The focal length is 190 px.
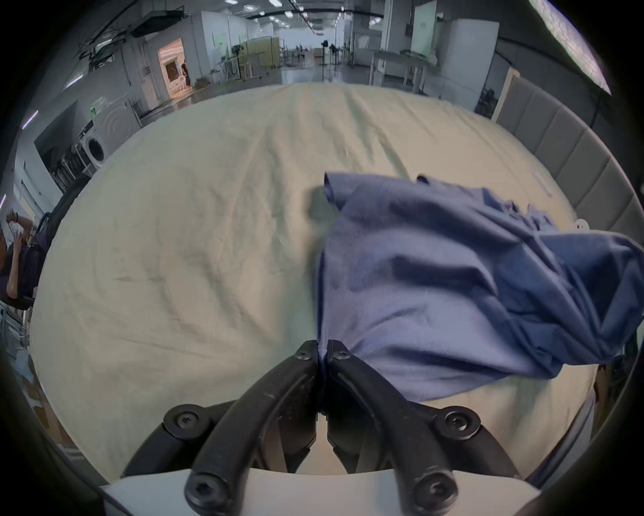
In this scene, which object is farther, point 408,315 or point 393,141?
point 393,141

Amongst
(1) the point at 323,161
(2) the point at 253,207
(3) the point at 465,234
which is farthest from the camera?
(1) the point at 323,161

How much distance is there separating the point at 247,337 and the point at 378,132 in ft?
1.125

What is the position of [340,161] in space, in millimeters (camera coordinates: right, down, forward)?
(23, -122, 219)

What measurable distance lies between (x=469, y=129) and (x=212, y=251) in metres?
0.705

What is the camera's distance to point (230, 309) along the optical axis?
130 millimetres

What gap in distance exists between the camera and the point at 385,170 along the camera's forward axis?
214 mm

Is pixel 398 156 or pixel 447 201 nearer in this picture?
pixel 447 201

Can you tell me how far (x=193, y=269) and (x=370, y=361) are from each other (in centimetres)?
16.1

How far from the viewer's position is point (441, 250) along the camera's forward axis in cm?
13.9

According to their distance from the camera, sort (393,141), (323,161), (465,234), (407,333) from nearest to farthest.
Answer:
(407,333), (465,234), (323,161), (393,141)

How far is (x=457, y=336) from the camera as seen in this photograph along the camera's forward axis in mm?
119

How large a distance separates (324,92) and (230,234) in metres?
0.538

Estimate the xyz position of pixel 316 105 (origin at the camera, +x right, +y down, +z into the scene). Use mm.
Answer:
(-14, -343, 341)

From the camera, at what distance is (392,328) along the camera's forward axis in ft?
0.404

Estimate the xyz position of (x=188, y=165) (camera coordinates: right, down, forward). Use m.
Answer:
(-0.209, -0.145, 0.226)

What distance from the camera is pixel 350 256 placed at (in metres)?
0.137

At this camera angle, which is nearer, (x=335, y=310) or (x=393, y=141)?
(x=335, y=310)

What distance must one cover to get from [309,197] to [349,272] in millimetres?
93

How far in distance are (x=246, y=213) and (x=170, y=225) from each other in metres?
0.095

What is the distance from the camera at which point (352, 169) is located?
0.211 m

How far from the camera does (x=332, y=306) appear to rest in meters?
0.125

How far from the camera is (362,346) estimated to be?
4.69 inches
